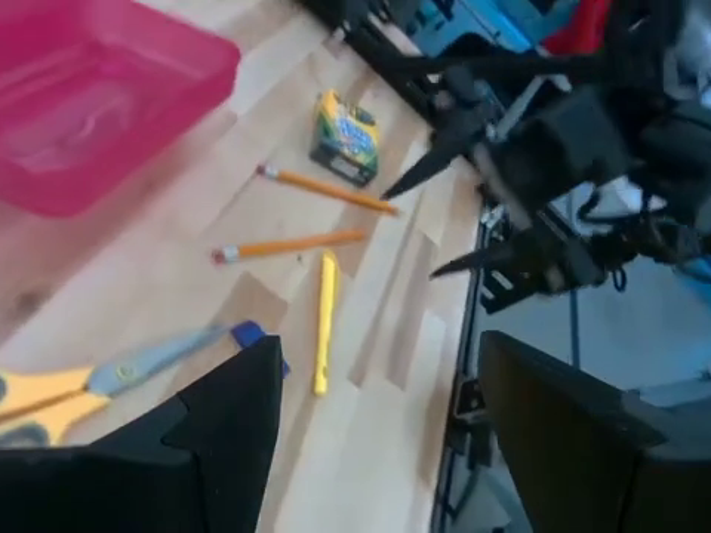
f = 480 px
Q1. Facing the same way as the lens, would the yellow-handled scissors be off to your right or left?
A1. left

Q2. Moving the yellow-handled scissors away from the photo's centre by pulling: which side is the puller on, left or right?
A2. left

